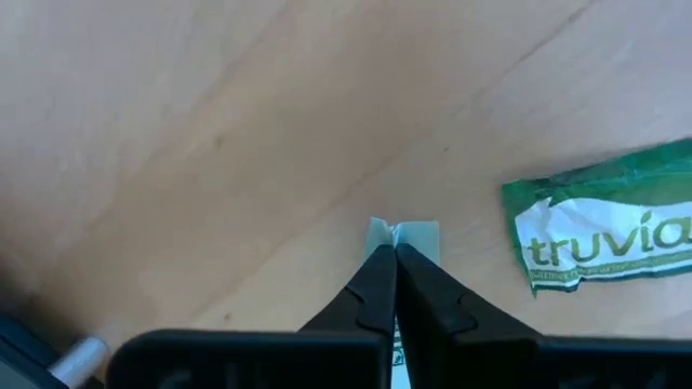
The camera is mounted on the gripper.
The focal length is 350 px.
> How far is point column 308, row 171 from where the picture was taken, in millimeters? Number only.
94
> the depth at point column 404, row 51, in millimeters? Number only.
81
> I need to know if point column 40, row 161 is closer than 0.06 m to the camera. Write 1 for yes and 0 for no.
0
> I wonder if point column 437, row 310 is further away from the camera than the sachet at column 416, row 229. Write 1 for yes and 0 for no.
0
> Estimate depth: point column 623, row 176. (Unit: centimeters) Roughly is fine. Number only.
9
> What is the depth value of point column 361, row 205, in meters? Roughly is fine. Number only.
0.10
